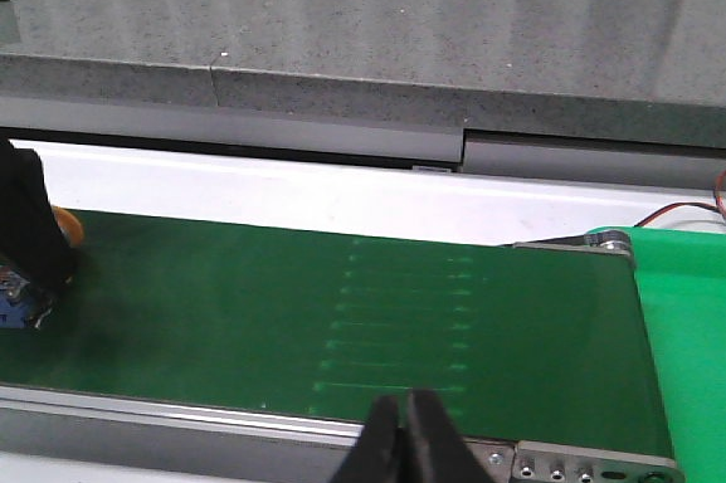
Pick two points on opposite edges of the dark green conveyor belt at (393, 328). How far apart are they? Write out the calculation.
Physical span ≈ 34.5 cm
Edges: (68, 293), (649, 357)
Span in the image = sqrt((649 - 68)^2 + (357 - 293)^2) = 585 px
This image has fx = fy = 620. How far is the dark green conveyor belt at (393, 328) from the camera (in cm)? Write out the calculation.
Distance = focal length * physical span / span in the image = 620 * 34.5 / 585 = 36.6 cm
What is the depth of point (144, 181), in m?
0.58
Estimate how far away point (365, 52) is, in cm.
57.5
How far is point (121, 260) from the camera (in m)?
0.40
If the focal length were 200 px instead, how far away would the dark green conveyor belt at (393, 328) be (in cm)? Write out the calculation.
Distance = focal length * physical span / span in the image = 200 * 34.5 / 585 = 11.8 cm
